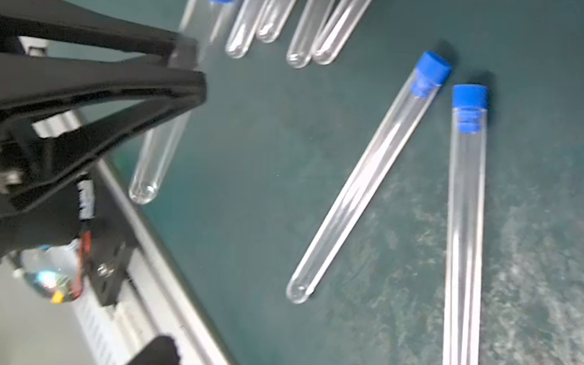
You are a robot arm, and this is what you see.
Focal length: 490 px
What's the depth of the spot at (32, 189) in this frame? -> 7.9 in
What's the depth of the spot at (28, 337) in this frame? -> 25.2 in
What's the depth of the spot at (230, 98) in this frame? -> 14.9 in
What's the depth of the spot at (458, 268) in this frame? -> 9.2 in
